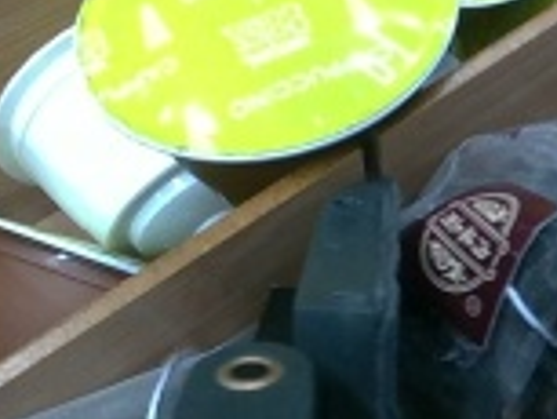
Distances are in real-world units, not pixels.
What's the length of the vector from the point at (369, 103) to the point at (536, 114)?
3.9 centimeters
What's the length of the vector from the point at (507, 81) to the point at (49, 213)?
10.8 centimeters
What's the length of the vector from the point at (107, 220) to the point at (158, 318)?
4.2 centimeters
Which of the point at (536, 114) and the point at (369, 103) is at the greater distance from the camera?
the point at (536, 114)
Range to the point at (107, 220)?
13.7 centimeters
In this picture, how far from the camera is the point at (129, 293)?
9.5 centimeters
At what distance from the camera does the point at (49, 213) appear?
17.7 centimeters
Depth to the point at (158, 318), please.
9.9 centimeters
